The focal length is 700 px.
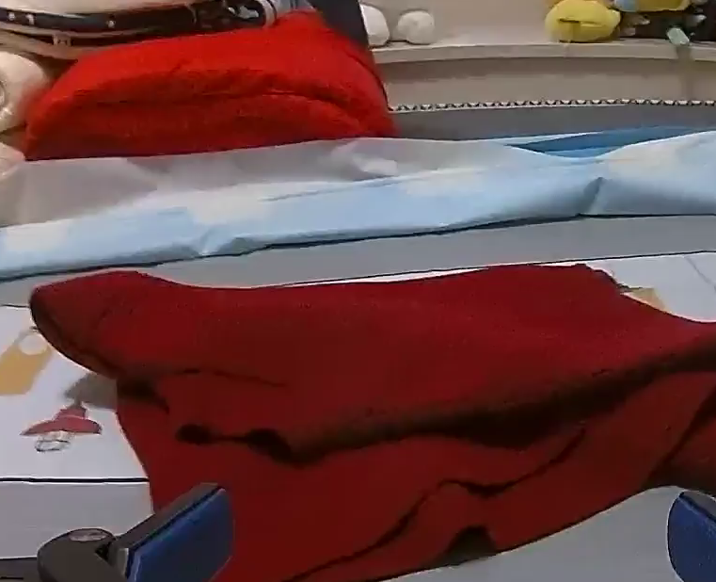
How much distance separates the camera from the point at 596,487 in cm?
41.8

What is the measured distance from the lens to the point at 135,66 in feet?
3.204

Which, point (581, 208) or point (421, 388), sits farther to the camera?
point (581, 208)

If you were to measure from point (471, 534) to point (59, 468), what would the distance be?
32.4cm

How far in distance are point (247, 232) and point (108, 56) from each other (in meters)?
0.417

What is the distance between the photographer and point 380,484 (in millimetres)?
435

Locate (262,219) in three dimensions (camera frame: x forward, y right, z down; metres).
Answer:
(0.930, -0.128, -0.094)

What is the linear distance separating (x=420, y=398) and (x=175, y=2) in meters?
0.833

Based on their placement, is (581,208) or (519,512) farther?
(581,208)

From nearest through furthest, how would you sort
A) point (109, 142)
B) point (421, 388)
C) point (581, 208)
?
point (421, 388) < point (581, 208) < point (109, 142)

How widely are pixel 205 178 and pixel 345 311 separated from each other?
0.563 m

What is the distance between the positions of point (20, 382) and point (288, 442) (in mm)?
343

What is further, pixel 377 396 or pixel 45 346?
pixel 45 346

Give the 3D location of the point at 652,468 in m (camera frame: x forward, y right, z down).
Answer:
(0.410, 0.185, 0.112)

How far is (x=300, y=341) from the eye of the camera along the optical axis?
0.528 metres

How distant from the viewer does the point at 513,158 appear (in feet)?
3.348

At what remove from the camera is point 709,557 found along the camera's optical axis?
0.097m

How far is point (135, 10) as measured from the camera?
1040 mm

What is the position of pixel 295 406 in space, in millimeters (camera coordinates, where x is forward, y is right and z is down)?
(492, -44, 80)

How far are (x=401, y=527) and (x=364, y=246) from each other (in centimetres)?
49.1

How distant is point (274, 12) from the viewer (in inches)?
43.09

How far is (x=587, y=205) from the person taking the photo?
0.861 meters

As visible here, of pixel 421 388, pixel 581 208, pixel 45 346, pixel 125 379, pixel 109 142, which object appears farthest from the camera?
pixel 109 142
